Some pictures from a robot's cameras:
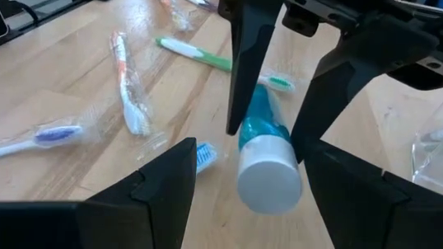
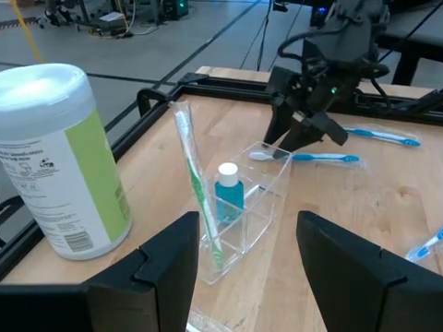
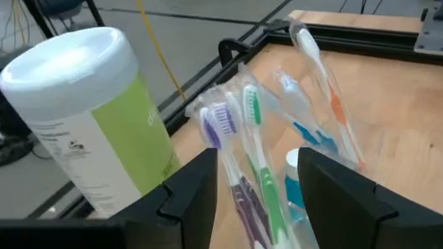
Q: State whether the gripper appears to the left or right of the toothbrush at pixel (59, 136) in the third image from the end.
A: right
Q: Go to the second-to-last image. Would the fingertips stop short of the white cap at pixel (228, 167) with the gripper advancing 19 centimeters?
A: yes
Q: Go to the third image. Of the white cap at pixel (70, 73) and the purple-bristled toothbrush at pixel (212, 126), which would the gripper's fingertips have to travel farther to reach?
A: the white cap
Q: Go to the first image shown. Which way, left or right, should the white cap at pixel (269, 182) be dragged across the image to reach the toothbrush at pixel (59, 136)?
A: left
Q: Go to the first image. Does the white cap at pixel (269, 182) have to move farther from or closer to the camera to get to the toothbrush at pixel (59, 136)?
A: farther
